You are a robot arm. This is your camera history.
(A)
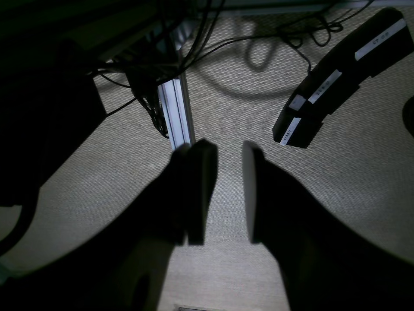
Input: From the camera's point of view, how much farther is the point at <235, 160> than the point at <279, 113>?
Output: 0.118 meters
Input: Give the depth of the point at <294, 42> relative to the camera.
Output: 0.582 meters
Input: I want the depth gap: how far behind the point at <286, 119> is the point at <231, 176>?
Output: 0.239 meters
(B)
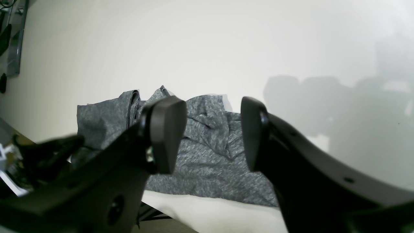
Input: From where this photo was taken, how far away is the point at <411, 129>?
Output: 0.172 meters
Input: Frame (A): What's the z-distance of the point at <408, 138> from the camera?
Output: 0.697 meters
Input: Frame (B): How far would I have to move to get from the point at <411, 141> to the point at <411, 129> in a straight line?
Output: 0.012 meters
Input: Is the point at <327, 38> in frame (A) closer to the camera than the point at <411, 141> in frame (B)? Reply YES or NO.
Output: NO
